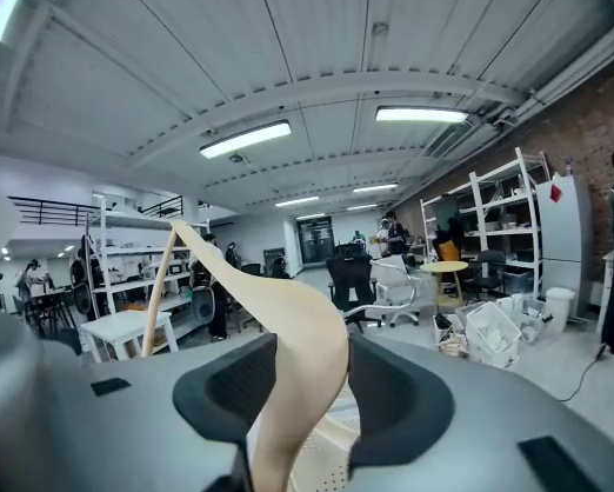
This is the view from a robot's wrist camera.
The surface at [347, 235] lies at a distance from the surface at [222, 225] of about 13ft.
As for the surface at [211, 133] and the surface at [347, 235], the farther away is the surface at [347, 235].
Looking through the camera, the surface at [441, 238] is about 9ft away.
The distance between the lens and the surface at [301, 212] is 18ft.
